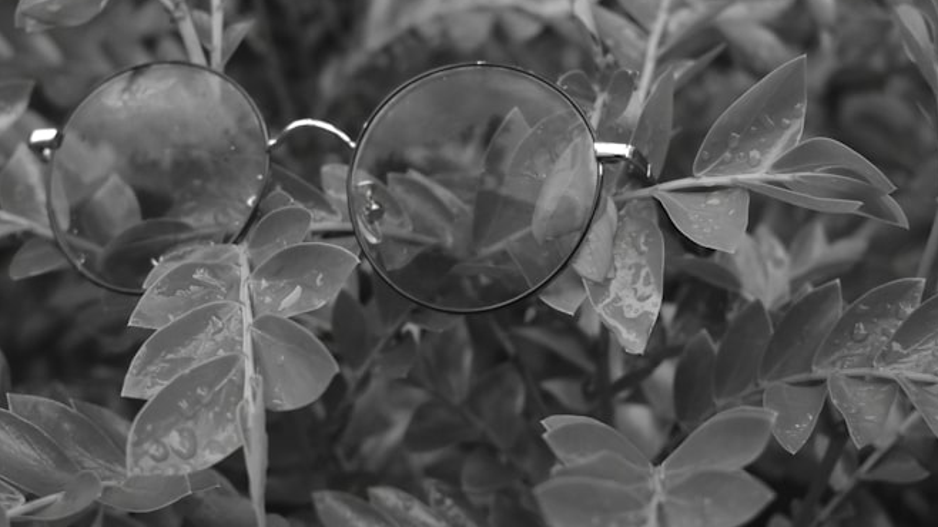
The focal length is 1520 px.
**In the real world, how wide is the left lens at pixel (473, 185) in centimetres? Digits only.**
5.3

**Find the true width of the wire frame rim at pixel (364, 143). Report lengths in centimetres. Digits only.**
5.5

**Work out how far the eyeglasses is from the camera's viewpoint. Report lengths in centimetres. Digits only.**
33.8

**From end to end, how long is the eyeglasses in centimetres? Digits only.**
13.7

